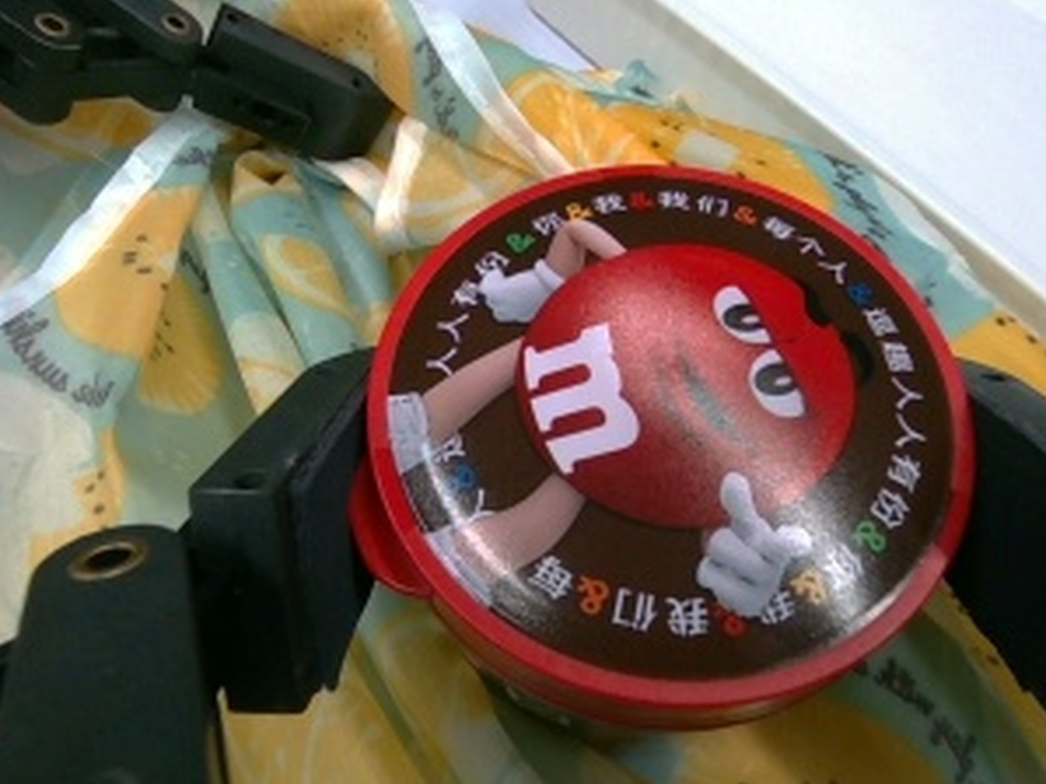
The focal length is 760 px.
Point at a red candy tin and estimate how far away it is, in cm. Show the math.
Location: (662, 502)
Endpoints: (372, 407), (967, 492)
Size in the image = sqrt((967 - 372)^2 + (492 - 407)^2) = 601 px
Real size: about 6.6 cm
Depth = focal length * real size / size in the image = 760 * 6.6 / 601 = 8.3 cm
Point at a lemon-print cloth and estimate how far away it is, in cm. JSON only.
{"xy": [113, 264], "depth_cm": 12.5}
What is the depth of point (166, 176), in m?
0.142
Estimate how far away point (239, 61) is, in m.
0.152
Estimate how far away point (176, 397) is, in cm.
12.4
